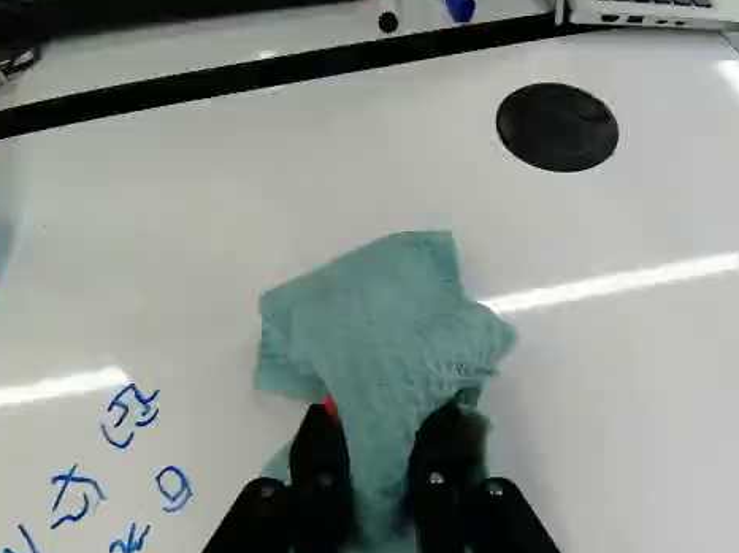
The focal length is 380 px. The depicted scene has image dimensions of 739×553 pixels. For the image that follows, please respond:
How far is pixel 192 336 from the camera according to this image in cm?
22.9

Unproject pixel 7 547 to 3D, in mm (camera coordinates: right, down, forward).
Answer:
(-187, 139, 175)

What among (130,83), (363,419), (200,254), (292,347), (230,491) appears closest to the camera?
(363,419)

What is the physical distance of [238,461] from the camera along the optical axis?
0.193 meters

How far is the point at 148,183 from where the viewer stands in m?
0.287

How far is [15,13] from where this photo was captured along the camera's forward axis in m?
0.336

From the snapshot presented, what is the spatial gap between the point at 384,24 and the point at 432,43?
0.140ft

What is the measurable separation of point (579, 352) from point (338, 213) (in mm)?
178

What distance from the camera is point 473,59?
1.115ft

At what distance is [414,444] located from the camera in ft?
0.423

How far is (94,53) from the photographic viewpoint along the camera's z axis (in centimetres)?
35.4

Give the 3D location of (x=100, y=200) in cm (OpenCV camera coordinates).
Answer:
(-19.1, -5.3, 28.1)

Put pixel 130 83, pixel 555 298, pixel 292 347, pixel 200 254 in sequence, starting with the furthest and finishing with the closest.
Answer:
pixel 130 83 → pixel 200 254 → pixel 555 298 → pixel 292 347

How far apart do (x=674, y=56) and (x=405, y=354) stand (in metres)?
0.378

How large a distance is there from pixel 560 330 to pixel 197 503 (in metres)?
0.225

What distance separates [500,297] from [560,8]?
0.254 metres

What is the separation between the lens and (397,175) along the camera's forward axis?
28.4cm

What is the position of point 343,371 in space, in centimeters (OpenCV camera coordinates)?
(-1.0, 3.6, 14.0)

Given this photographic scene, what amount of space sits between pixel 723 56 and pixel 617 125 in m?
0.139

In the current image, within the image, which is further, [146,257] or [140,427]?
[146,257]

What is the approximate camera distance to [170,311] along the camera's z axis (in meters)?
0.237

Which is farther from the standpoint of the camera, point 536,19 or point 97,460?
point 536,19

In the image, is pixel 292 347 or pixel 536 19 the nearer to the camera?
pixel 292 347
